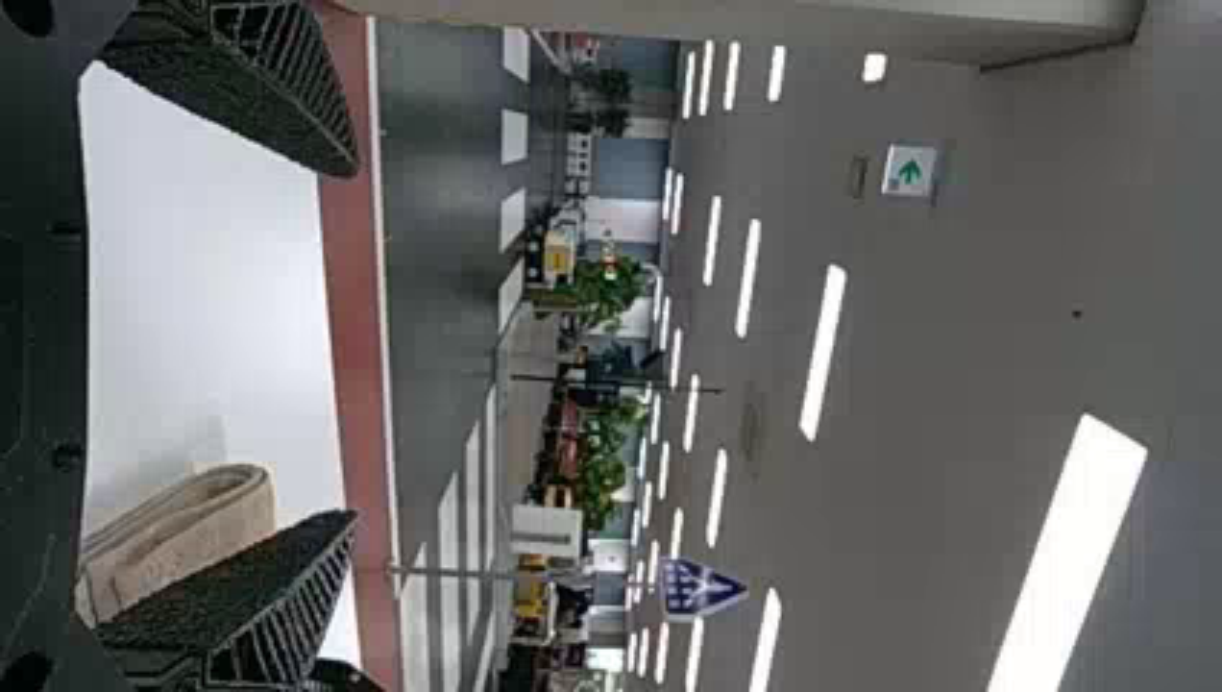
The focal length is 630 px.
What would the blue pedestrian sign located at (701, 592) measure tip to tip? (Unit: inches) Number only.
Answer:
19.2
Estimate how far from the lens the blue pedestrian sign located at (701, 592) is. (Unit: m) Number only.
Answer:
3.465
